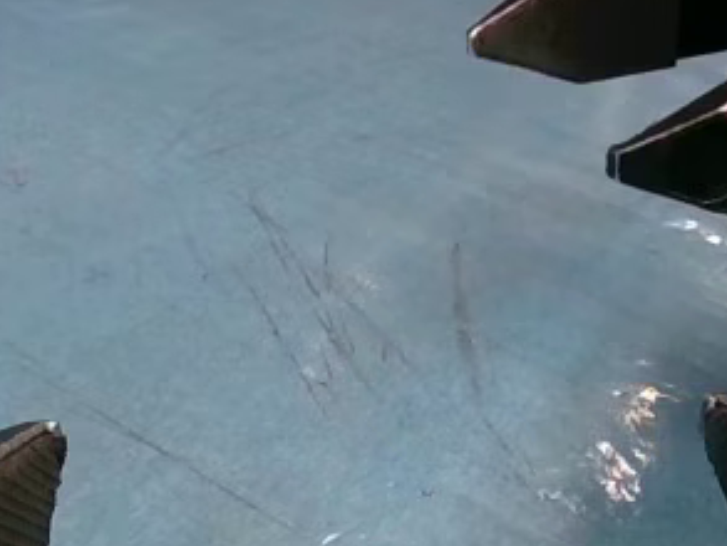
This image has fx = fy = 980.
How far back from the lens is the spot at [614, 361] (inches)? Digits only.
9
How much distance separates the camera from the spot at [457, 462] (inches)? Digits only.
7
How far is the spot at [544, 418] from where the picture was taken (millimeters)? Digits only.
198
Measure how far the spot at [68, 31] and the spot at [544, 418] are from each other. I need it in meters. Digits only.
0.21
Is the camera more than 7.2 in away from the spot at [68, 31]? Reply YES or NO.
YES
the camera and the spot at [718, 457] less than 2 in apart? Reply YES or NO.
NO
